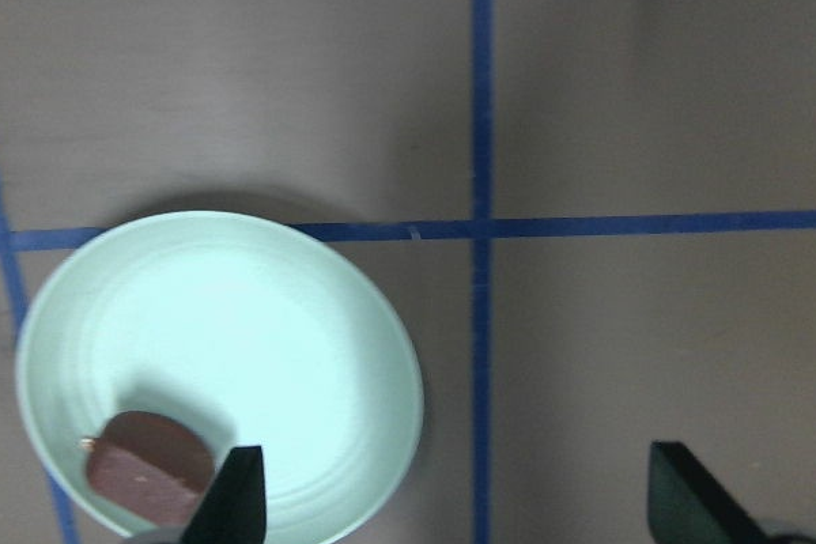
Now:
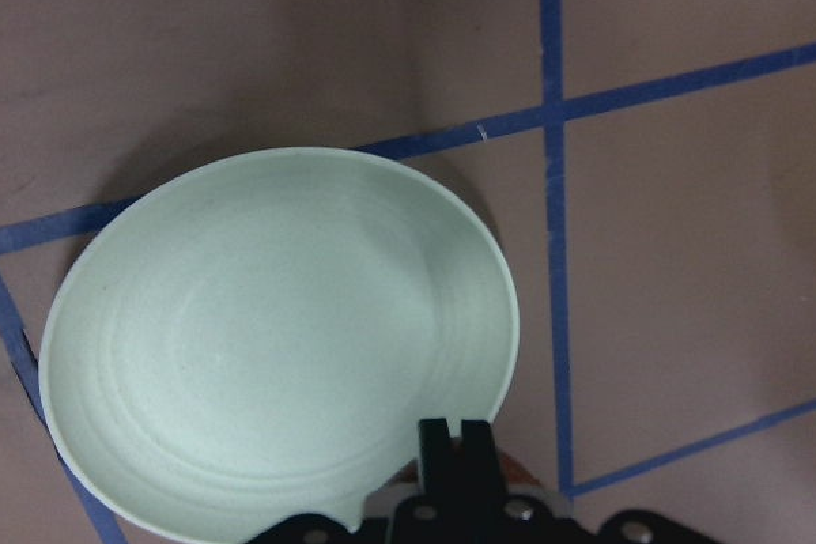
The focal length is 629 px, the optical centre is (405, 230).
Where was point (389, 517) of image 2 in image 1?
on the gripper
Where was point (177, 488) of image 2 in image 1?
hidden
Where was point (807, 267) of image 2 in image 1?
out of view
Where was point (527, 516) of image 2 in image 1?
on the gripper
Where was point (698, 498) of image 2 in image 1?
out of view
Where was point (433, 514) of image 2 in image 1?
on the gripper
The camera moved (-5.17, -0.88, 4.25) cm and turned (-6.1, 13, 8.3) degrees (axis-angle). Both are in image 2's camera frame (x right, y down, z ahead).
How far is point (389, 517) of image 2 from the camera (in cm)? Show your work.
Same point in image 1: it moves with the camera, so can't triangulate
Depth ≈ 11.4 cm
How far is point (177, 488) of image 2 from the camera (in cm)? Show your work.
Same point in image 1: hidden, so can't triangulate
Depth ≈ 28.8 cm
